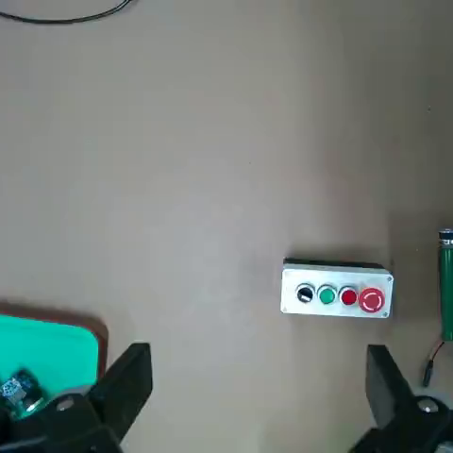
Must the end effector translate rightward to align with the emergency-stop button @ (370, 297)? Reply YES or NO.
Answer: YES.
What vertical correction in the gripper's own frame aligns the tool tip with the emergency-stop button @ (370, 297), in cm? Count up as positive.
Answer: -9.7
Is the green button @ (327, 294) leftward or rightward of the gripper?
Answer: right
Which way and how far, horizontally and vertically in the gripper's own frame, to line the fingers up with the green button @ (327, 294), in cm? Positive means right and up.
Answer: [7.1, -9.5]
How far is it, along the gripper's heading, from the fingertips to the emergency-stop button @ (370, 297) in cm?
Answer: 38.4
